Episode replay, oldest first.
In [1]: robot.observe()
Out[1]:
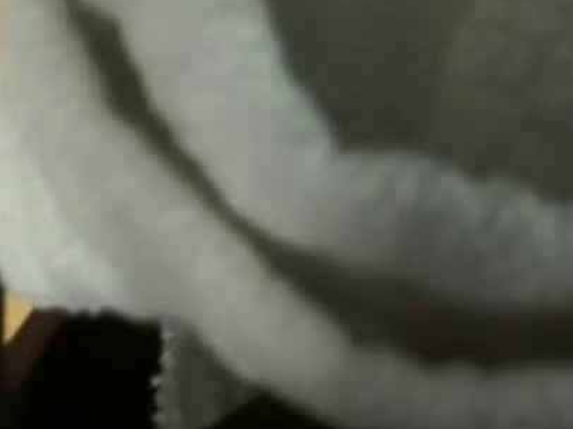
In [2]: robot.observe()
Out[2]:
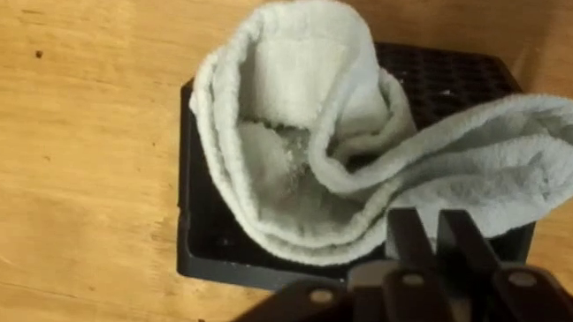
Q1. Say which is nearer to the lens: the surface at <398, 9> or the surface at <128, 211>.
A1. surface at <398, 9>

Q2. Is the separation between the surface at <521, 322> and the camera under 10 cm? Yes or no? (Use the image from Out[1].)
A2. yes

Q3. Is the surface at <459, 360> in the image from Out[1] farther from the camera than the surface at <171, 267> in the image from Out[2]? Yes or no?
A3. no

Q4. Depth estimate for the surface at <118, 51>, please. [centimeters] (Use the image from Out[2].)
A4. 37.6

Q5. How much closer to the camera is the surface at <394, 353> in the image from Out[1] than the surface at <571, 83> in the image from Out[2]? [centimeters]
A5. 26.1

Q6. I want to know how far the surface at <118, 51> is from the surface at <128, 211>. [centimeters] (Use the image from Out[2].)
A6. 10.3

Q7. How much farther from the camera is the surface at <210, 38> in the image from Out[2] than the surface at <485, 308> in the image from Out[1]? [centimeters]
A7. 28.6

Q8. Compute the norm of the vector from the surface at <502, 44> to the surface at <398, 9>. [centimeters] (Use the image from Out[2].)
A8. 5.8

